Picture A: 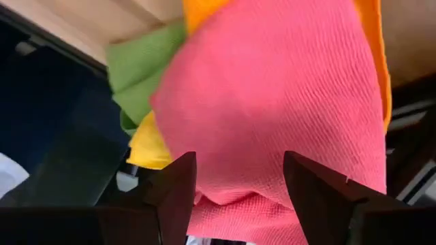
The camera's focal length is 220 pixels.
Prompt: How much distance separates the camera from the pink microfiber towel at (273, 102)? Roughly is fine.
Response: About 13 centimeters from the camera.

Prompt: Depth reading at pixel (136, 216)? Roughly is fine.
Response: The depth is 5 centimeters.

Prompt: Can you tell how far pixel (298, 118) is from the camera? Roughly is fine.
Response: Around 12 centimeters.

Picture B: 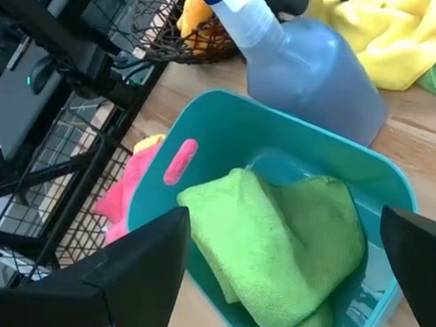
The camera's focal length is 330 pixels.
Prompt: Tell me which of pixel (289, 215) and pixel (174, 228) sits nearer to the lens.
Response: pixel (174, 228)

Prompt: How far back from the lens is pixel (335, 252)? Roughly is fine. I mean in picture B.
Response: It's about 29 centimeters away.

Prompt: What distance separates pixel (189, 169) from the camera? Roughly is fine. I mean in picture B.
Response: Somewhere near 40 centimeters.

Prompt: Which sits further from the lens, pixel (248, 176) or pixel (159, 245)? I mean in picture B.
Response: Pixel (248, 176) is further.

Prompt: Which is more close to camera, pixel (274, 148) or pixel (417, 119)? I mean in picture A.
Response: Pixel (274, 148) is closer.

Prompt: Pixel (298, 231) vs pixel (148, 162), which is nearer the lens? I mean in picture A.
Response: The nearer one is pixel (298, 231).

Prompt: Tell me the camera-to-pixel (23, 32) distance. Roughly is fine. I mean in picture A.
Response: Depth: 21 centimeters.

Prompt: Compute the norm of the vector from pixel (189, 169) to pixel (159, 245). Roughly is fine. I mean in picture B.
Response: That's roughly 32 centimeters.

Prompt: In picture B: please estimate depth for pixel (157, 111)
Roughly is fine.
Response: 66 centimeters, roughly.

